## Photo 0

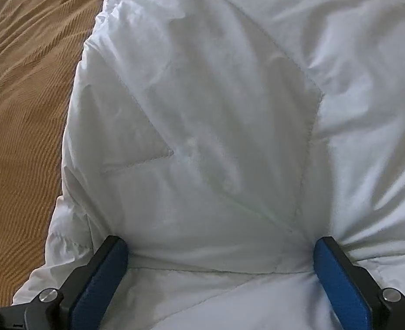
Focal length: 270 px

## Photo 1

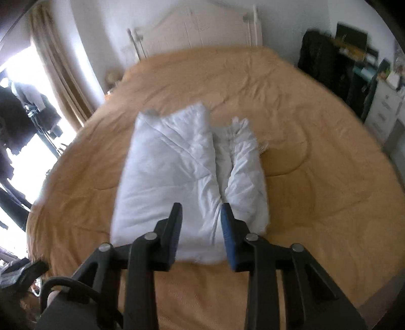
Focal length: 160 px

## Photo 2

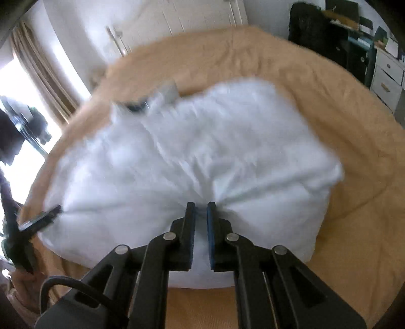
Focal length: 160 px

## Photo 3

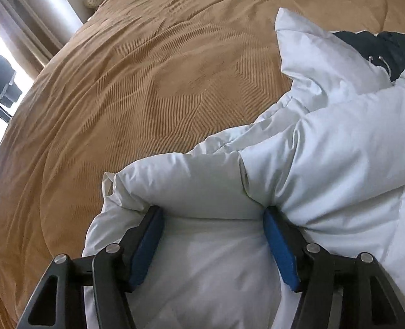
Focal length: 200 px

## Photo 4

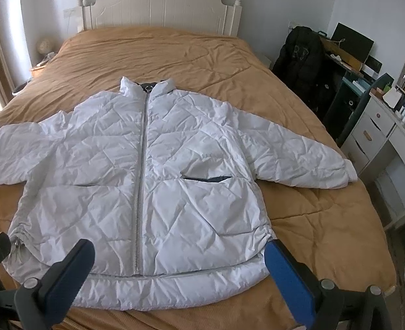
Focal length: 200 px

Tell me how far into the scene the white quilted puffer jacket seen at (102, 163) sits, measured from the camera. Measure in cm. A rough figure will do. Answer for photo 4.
~43 centimeters
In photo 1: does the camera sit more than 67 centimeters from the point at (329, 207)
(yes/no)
No
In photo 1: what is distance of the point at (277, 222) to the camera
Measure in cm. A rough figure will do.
~29 centimeters
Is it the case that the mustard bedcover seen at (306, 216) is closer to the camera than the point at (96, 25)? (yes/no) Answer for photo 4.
Yes
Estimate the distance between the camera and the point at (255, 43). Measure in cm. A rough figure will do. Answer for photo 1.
~132 centimeters
